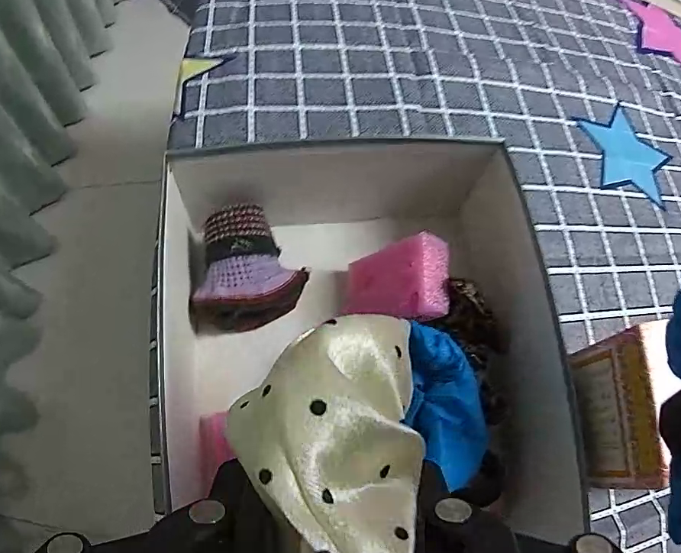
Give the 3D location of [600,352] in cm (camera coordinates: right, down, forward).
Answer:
(13.2, 3.7, 20.9)

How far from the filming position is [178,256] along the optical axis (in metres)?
0.262

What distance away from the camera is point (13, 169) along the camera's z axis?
75.4 centimetres

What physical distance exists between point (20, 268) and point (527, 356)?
3.347ft

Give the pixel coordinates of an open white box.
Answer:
[179, 395]

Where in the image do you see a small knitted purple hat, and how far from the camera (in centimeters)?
(243, 273), 27.8 centimeters

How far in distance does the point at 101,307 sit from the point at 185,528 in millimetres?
911

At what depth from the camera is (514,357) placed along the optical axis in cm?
27.8

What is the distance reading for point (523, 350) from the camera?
26.7cm

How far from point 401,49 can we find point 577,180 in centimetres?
21.0

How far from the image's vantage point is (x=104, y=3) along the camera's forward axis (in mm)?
1067

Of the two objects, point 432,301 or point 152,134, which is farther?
point 152,134

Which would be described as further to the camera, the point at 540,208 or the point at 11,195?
the point at 11,195

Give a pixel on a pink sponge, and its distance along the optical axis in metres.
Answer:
(400, 273), 0.278 metres

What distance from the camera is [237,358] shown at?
0.987ft

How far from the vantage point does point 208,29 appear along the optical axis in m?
0.411

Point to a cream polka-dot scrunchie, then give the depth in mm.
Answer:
(339, 441), 67 mm

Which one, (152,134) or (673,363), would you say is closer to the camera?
(673,363)

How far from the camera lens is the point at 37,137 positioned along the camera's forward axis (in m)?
0.834

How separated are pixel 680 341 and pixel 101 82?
4.373 feet

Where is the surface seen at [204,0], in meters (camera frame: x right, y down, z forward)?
(-0.143, -0.300, 0.427)
